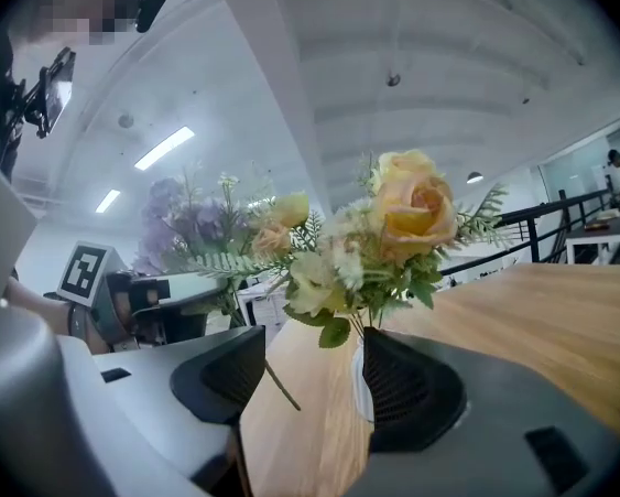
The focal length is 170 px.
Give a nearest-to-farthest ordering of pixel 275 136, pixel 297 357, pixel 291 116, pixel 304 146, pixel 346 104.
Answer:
pixel 297 357
pixel 291 116
pixel 304 146
pixel 346 104
pixel 275 136

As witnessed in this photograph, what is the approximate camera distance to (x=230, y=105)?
2.015 meters

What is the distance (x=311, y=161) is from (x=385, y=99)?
2.274 metres

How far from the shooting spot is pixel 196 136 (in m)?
2.366

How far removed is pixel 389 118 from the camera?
2832 millimetres

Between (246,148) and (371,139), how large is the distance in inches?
116.12

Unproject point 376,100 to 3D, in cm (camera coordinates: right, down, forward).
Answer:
(123.7, -275.1, 237.4)

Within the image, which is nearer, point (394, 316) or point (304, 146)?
point (394, 316)

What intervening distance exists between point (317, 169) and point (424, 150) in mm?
4080

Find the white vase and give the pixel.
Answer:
[366, 391]

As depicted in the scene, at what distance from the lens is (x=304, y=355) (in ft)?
1.283

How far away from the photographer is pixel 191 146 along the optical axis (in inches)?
99.66

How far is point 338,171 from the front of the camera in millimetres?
4695

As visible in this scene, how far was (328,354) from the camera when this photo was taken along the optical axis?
376 mm

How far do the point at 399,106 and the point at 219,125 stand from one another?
3.455 m

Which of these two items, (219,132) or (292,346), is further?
(219,132)

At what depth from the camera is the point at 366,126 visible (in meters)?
3.059

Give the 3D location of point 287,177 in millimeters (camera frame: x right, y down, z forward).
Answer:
(-666, -2139, 4793)
